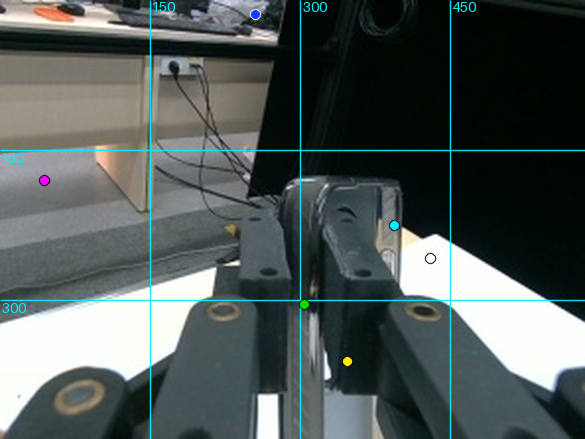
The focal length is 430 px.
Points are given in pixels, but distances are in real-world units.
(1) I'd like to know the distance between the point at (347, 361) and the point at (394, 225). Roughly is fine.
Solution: 5 cm.
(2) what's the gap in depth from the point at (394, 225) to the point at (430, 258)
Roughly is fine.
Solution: 51 cm.
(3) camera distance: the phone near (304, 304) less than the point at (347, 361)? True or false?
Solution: False.
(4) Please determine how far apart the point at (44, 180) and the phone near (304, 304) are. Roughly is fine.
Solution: 214 cm.
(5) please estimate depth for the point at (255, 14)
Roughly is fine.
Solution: 187 cm.
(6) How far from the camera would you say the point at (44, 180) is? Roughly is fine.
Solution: 189 cm.
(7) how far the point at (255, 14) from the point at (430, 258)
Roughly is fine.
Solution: 161 cm.
